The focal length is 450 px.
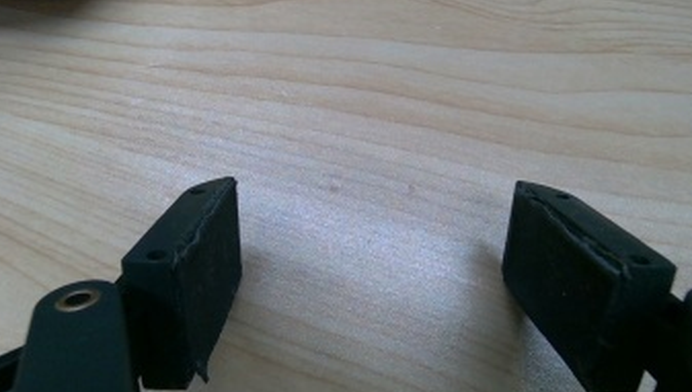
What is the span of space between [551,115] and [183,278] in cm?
11.1

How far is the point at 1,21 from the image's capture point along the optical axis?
0.473ft

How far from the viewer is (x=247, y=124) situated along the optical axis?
126 millimetres

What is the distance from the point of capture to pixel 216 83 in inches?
5.23

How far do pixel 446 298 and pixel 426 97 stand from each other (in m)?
0.06

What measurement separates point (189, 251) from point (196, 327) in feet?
0.04

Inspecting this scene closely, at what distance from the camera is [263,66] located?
137mm

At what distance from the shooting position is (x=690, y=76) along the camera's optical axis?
0.456ft

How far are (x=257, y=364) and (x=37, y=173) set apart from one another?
0.08 metres

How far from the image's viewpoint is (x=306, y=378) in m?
0.09

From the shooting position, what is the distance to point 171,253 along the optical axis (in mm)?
64

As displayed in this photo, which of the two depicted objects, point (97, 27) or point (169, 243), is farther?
point (97, 27)

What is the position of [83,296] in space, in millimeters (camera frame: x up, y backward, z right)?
(-14, -62, -37)

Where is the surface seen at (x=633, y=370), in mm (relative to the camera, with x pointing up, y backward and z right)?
(-27, -68, 44)

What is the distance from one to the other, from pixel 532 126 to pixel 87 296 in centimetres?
11.7

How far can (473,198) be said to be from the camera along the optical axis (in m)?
0.12

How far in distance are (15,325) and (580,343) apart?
11.4 centimetres

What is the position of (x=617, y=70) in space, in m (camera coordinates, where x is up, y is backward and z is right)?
(0.039, -0.140, 0.084)

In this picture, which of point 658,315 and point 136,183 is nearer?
point 658,315

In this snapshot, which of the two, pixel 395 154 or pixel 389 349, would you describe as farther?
pixel 395 154

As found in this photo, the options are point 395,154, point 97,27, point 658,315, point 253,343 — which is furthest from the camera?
point 97,27

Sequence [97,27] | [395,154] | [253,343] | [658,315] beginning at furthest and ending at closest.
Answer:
1. [97,27]
2. [395,154]
3. [253,343]
4. [658,315]

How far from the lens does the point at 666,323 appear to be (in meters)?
0.07
